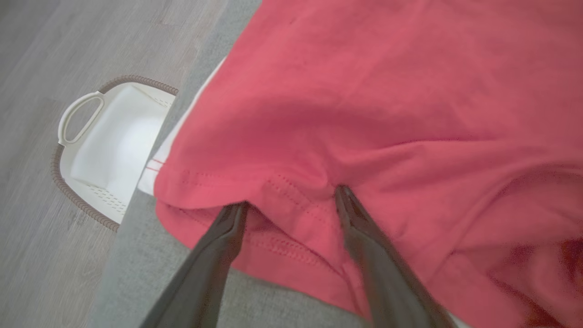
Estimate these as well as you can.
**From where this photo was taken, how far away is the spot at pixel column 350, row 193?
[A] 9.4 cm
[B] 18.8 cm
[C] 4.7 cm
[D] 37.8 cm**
A

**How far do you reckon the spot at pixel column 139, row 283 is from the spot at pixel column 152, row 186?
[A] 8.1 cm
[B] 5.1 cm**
B

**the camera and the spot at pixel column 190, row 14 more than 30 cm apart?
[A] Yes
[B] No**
A

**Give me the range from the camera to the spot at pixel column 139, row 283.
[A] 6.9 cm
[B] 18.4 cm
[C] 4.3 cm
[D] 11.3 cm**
D

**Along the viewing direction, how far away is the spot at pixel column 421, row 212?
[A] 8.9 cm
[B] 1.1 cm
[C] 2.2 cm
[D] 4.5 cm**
A

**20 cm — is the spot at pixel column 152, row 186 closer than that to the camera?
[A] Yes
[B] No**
A

